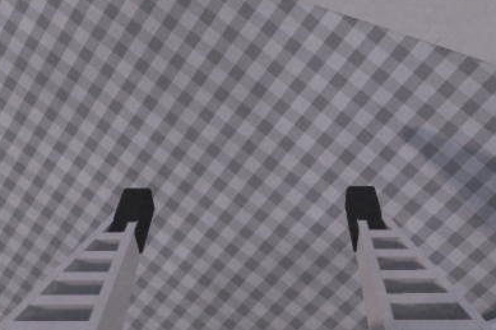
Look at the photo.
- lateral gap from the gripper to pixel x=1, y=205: 0.178 m to the left
